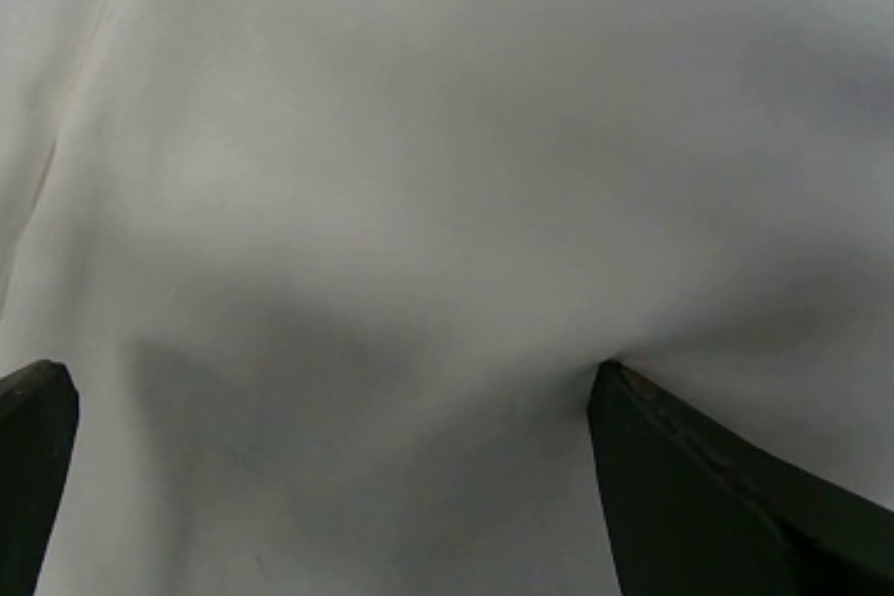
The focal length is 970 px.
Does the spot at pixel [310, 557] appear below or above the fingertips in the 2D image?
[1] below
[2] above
1
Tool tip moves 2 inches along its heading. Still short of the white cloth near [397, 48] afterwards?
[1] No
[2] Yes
1
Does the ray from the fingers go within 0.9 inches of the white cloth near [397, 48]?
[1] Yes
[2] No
2
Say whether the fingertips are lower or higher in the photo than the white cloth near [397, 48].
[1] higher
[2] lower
2
